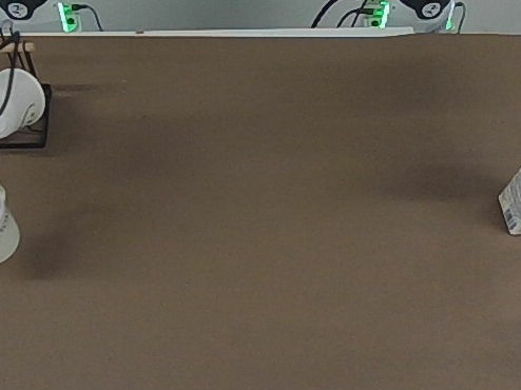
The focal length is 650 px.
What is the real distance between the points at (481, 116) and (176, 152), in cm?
53.8
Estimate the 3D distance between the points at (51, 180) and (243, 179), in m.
0.311
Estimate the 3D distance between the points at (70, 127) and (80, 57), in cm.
16.7
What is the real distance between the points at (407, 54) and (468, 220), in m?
0.364
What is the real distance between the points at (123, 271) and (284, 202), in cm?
27.2
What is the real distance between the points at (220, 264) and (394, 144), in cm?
37.4
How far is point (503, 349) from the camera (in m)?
0.896
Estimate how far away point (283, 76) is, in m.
1.191
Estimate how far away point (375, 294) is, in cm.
94.2
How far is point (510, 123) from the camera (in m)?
1.131
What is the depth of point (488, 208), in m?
1.026
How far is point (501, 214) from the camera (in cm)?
101.4
